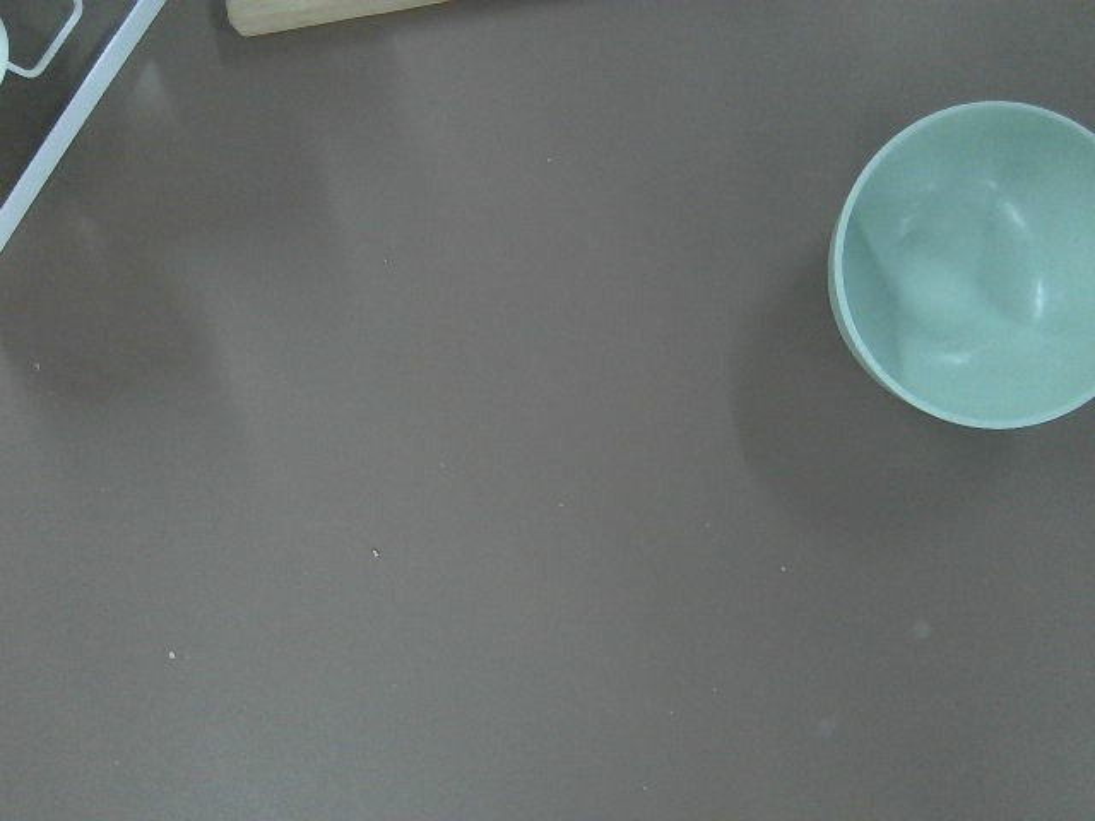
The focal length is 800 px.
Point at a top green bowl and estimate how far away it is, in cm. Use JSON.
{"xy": [964, 248], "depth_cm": 37.5}
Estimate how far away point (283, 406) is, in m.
0.376
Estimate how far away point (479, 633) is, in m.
0.376
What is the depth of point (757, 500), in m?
0.377
